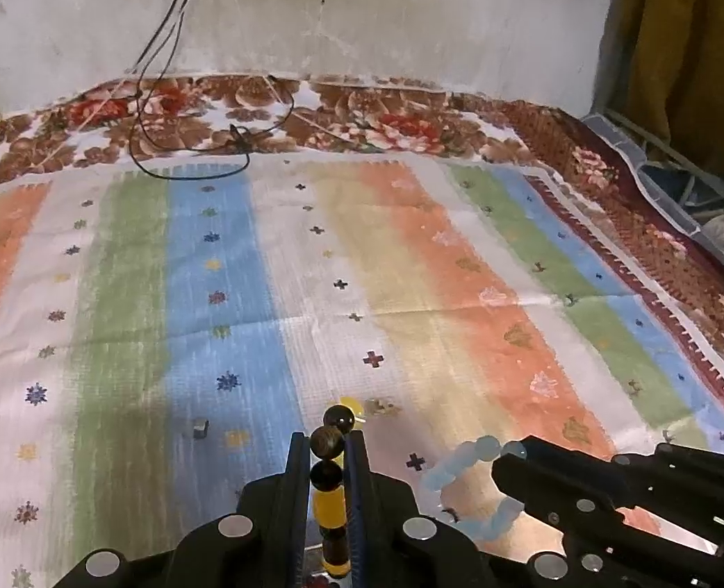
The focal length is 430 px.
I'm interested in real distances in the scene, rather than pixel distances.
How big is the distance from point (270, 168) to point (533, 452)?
2.105 ft

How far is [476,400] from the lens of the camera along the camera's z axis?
1.325 feet

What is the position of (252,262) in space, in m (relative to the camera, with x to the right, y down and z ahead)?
(-0.130, -0.040, 0.500)

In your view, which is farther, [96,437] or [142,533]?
[96,437]

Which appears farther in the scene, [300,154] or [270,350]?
[300,154]

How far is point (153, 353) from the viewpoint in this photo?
1.222 feet

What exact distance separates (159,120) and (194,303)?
0.55m

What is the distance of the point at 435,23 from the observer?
92.3cm

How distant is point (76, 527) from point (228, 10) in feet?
3.22

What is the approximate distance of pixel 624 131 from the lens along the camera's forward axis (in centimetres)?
108.1

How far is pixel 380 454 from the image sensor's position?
340 mm

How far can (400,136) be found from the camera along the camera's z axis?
34.38 inches

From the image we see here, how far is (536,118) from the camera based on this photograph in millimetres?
1055

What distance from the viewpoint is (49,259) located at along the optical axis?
1.433 feet

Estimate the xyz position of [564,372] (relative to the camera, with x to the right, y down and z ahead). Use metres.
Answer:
(0.242, 0.086, 0.460)

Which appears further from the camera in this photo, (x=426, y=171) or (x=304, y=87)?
(x=304, y=87)

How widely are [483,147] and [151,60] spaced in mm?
782

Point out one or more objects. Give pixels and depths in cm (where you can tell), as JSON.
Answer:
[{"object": "striped cloth", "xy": [248, 300], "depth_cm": 44.9}, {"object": "yellow-and-dark beaded bracelet", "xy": [333, 496]}]
